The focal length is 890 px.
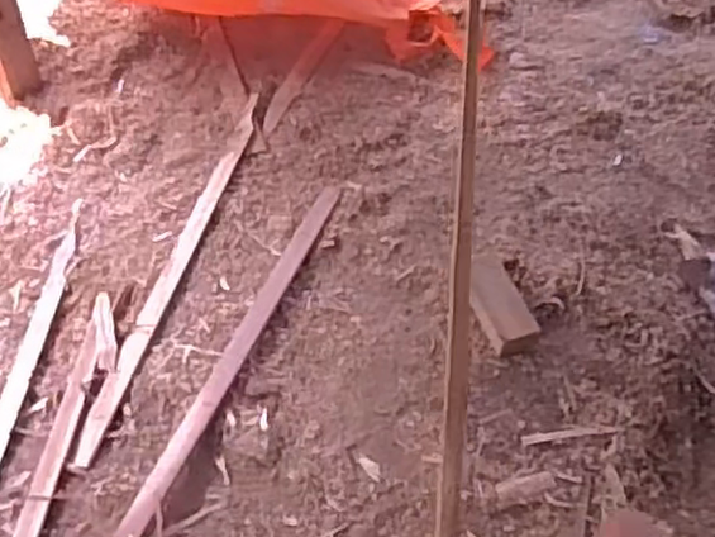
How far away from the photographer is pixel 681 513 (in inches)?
31.38

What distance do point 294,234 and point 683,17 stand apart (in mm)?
679

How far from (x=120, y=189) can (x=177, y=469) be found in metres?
0.37

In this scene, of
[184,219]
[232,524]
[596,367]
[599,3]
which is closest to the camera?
[232,524]

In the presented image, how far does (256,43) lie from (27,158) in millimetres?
334

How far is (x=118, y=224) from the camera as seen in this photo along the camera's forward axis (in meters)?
0.99

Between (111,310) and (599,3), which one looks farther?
(599,3)

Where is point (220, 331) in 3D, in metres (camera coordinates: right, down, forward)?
(-0.139, 0.064, 0.901)

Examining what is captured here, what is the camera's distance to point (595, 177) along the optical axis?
1046mm

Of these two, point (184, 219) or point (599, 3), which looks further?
point (599, 3)

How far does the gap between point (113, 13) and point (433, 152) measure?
46.1 centimetres

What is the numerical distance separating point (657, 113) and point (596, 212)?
205mm

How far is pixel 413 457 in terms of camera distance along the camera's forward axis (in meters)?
0.82

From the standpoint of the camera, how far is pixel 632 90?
1.16 meters

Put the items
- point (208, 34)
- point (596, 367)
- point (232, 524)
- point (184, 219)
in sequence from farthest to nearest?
point (208, 34) > point (184, 219) > point (596, 367) > point (232, 524)

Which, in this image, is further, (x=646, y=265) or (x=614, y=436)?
(x=646, y=265)

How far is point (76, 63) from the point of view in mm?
1114

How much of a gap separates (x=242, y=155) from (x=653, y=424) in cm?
54.5

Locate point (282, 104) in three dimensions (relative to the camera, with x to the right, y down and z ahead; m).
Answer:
(-0.094, -0.205, 1.111)

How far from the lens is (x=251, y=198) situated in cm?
101.1

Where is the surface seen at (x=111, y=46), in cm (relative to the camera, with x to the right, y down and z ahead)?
(-31.5, -28.5, 113.1)

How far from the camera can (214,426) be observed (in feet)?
2.71

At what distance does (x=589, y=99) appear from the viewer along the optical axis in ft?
3.74
